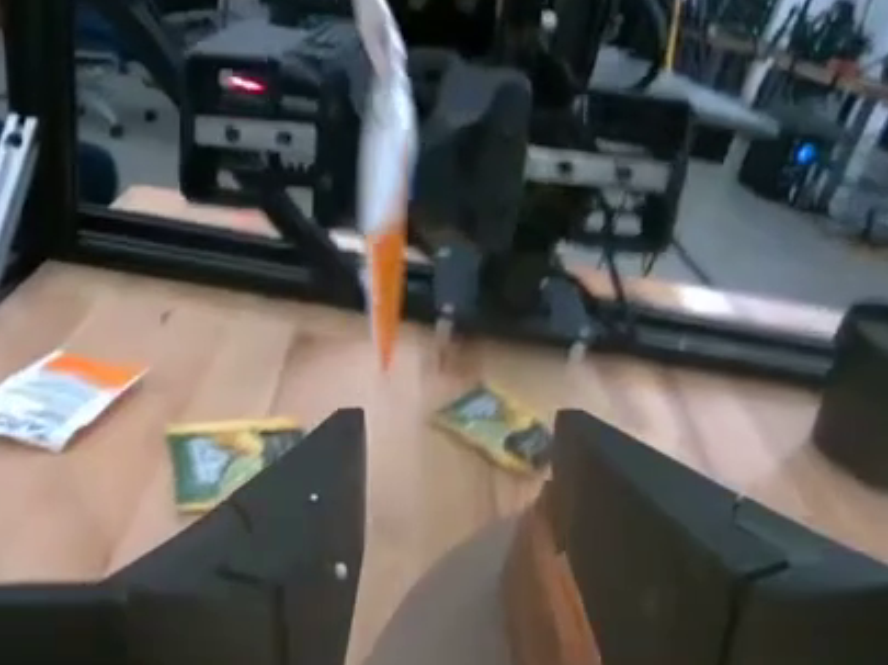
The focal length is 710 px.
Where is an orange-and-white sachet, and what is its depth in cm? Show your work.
Pixel: (386, 174)
Edges: (360, 153), (417, 150)
Span in the image = sqrt((417 - 360)^2 + (153 - 150)^2) = 57 px
True span ≈ 1.5 cm
Depth = focal length * true span / span in the image = 710 * 1.5 / 57 = 18.7 cm
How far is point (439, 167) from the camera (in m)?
0.20
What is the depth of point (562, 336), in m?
0.55
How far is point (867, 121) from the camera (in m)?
4.27
